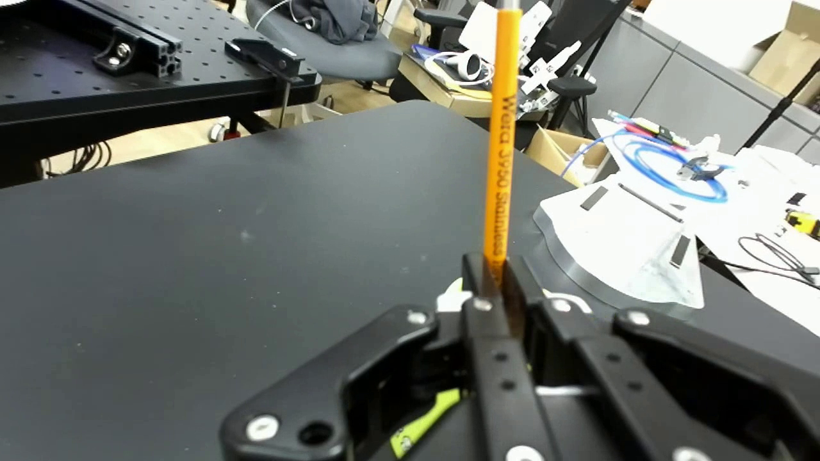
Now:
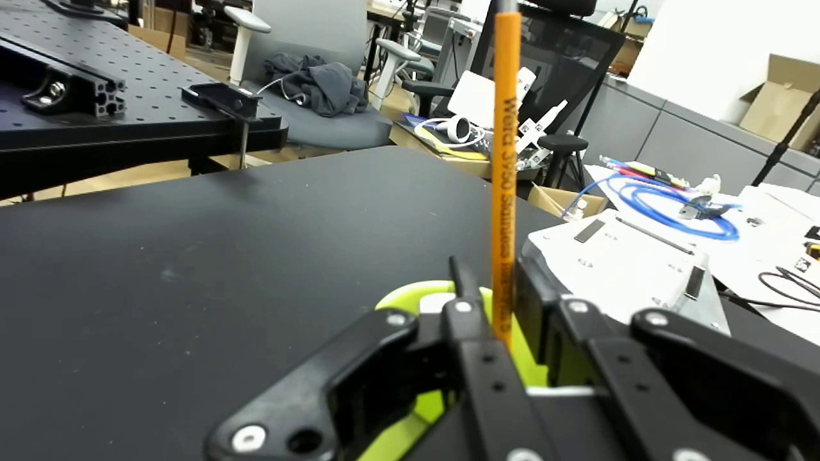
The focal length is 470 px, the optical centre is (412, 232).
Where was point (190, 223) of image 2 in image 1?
[253, 185]
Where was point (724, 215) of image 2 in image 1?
[717, 177]
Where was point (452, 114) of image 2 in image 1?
[463, 48]
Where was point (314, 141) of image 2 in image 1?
[323, 69]
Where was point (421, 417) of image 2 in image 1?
hidden
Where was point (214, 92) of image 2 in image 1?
[257, 49]
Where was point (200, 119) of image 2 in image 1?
[247, 78]
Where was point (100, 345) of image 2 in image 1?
[209, 297]
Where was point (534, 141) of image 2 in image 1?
[544, 82]
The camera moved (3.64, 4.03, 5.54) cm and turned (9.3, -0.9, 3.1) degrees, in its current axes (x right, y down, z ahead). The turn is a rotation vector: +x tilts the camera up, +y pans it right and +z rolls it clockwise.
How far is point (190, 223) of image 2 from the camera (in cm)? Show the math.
In image 1: (253, 185)
Lens distortion: small
Corrected for the turn = (253, 185) rotated by (-9.3, 0.9, -3.1) degrees = (261, 270)
Shift in x = 261 − 190 = 71 px
Pixels from centre = 261 − 412 = -151 px
Depth = (focal length × move right − pixels from centre × move ahead) / shift = (470 × 3.64 − (-151) × 5.54) / 71 = (1710.8 − (-836.54)) / 71 = 2547.34 / 71 = 35.9 cm
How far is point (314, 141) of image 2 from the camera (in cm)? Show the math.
In image 1: (323, 69)
Lens distortion: small
Corrected for the turn = (323, 69) rotated by (-9.3, 0.9, -3.1) degrees = (328, 155)
Shift in x = 328 − 314 = 14 px
Pixels from centre = 328 − 412 = -84 px
Depth = (focal length × move right − pixels from centre × move ahead) / shift = (470 × 3.64 − (-84) × 5.54) / 14 = (1710.8 − (-465.36)) / 14 = 2176.16 / 14 = 155.4 cm
